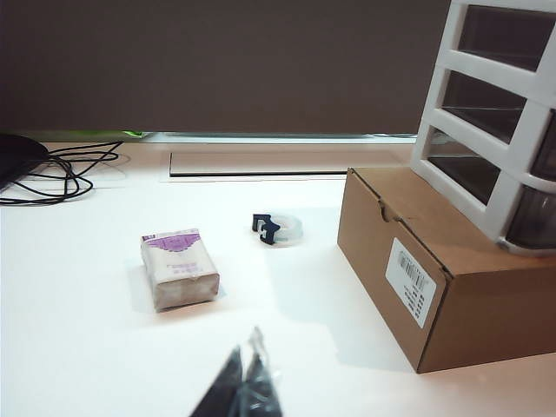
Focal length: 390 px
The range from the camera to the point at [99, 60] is 56.1 cm.
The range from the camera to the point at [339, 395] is 26.9 cm.
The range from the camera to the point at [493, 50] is 30.0 cm.
